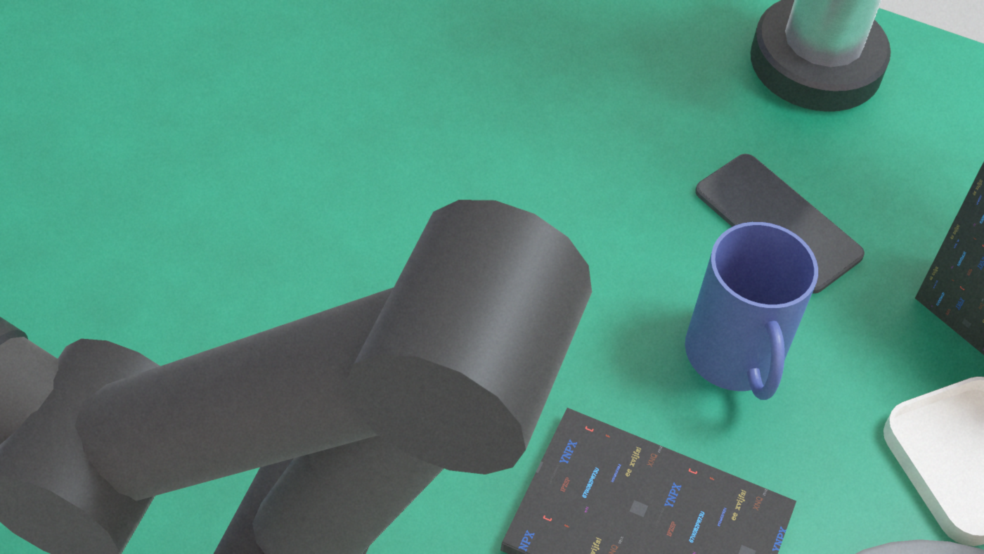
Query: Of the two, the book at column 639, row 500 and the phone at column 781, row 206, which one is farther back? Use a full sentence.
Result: When the book at column 639, row 500 and the phone at column 781, row 206 are compared by camera distance, the farther is the phone.
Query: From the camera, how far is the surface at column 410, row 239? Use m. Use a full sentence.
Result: The camera depth at the surface at column 410, row 239 is 1.264 m.
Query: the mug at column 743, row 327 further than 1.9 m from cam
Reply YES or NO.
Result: NO
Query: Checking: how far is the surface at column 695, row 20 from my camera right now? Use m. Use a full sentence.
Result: The surface at column 695, row 20 lies at roughly 1.445 m from the camera.
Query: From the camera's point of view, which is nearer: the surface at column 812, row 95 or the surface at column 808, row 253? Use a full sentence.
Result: Between the surface at column 808, row 253 and the surface at column 812, row 95, the nearer to the camera turns out to be the surface at column 808, row 253.
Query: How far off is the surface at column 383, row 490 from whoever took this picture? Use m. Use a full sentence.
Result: From where the picture was taken, the surface at column 383, row 490 is about 0.780 m away.
